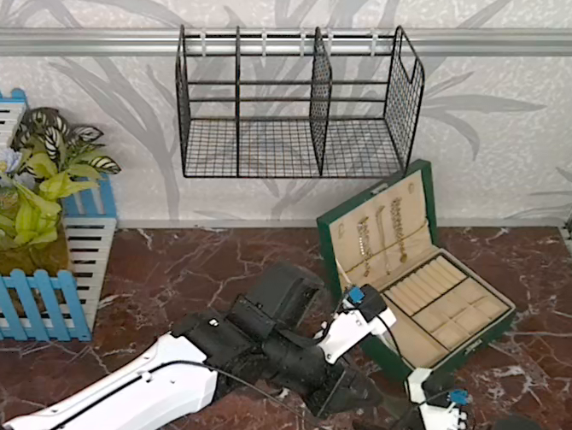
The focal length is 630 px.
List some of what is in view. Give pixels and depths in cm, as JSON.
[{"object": "black wire basket", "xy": [253, 104], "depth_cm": 106.5}, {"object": "artificial plant in amber vase", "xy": [26, 191], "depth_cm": 90.4}]
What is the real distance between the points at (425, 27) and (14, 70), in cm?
65.6
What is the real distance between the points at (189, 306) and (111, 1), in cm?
50.5
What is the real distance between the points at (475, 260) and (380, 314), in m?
0.565
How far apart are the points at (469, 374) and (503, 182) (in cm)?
41.1
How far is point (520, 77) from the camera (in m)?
1.040
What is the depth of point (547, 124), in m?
1.112
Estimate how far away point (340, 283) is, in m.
1.007
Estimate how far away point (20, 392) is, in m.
0.999
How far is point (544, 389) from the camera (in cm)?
100.3
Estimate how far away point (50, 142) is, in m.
0.971
